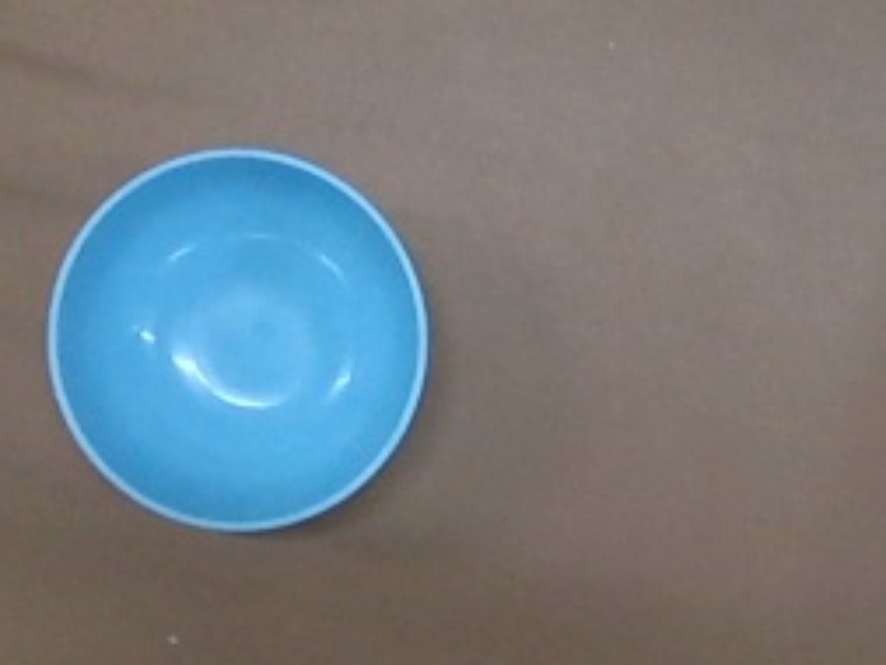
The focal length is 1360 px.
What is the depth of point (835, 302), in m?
0.518
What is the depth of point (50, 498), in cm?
54.0
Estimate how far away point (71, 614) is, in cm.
54.2
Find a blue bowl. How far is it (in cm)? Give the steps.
Pixel: (239, 341)
Endpoints: (238, 152), (238, 530)
Apparent size = 530 - 152 = 378 px
Actual size: about 13.7 cm
Depth = focal length * actual size / apparent size = 1360 * 13.7 / 378 = 49.3 cm
